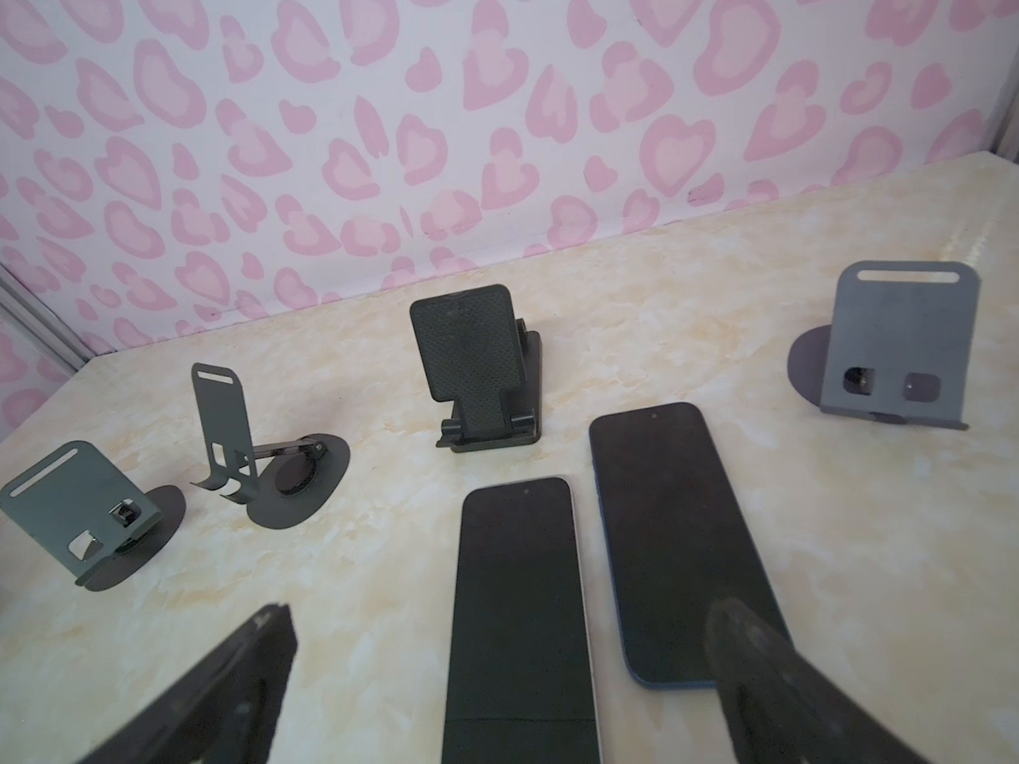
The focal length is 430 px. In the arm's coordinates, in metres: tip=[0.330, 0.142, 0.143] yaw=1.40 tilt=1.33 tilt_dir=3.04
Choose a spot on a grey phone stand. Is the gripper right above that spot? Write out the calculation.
Grey phone stand: pixel (281, 495)
Where the gripper would land: (584, 755)
Gap right in the picture ~ -0.211 m
Gap up in the picture ~ 0.162 m
Picture right, in the arm's axes = (cos(yaw), sin(yaw)) = (cos(1.40), sin(1.40)) = (0.170, 0.985)
Picture up, in the arm's axes = (-sin(yaw), cos(yaw)) = (-0.985, 0.170)
Move = gap right * picture right + gap up * picture up = -0.211 * (0.170, 0.985) + 0.162 * (-0.985, 0.170) = (-0.195, -0.180) m
Target = tip + move = (0.330, 0.142) + (-0.195, -0.180) = (0.135, -0.038) m
Distance to move = sqrt((-0.195)**2 + (-0.180)**2) = 0.265 m
Lined up (within 0.02 m)? 0.265 >= 0.02, so no
